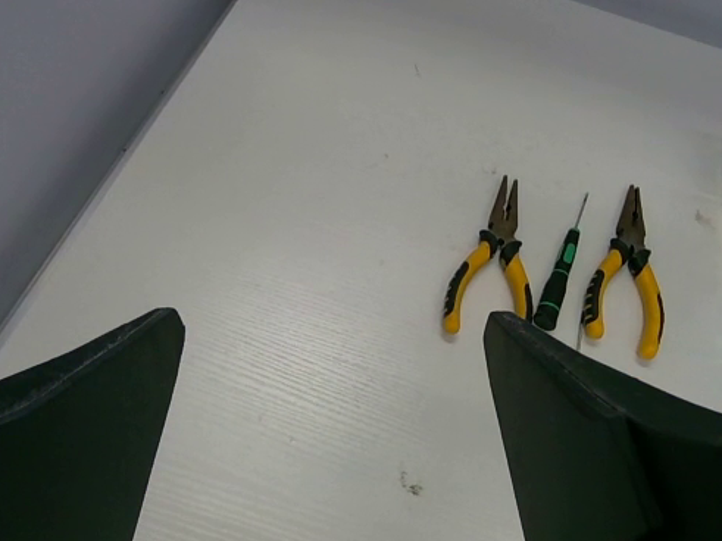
Point (512, 50) appears at a camera distance of 0.586m.
Of point (63, 246) and point (481, 538), the one with the larger depth is point (63, 246).
In camera coordinates, point (108, 281) has a depth of 0.408m.
